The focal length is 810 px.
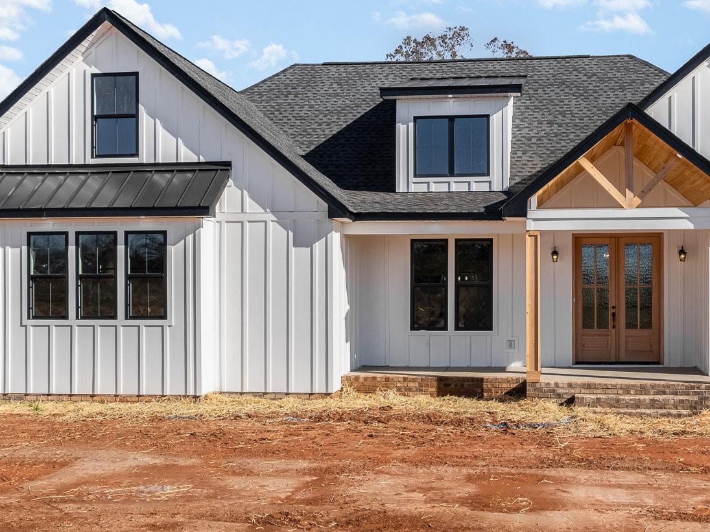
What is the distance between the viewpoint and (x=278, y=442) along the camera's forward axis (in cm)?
1083

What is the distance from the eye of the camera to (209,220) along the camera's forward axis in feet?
44.5

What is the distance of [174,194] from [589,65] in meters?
9.68

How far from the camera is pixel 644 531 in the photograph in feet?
22.0

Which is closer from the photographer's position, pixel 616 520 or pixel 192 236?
pixel 616 520

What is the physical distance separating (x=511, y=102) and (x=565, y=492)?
830cm

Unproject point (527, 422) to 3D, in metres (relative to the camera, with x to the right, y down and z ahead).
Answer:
(2.49, 2.25, 11.57)

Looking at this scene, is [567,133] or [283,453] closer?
[283,453]

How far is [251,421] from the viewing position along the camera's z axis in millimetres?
12394

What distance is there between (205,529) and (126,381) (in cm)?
704

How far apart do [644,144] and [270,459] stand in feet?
25.4

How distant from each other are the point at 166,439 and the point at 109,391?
304 cm

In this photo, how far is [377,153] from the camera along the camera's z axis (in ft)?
52.6

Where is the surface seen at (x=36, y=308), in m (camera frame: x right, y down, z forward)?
(-5.20, 0.69, 14.18)

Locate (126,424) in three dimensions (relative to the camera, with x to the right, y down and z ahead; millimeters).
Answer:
(-3295, 2309, 12431)

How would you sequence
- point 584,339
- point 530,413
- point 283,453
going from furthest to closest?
1. point 584,339
2. point 530,413
3. point 283,453

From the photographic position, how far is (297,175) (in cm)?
1341

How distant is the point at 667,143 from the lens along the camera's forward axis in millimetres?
11685

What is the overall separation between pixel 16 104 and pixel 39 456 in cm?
684

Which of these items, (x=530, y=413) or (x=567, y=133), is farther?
(x=567, y=133)

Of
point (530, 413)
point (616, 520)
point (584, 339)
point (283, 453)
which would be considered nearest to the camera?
point (616, 520)

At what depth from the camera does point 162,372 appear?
13.7 meters

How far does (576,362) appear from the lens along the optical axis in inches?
568
